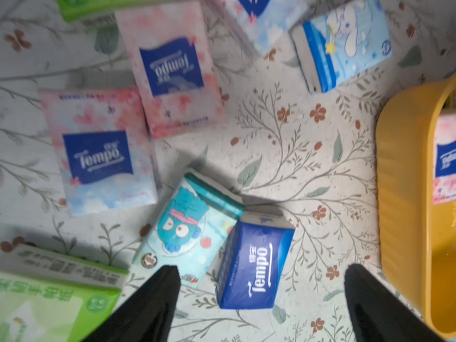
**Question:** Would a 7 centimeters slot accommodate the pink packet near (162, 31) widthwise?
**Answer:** yes

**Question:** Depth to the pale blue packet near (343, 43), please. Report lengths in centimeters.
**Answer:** around 16.1 centimeters

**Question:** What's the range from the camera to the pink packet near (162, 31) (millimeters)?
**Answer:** around 124 millimeters

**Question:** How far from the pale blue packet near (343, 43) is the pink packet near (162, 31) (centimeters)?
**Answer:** around 13.1 centimeters

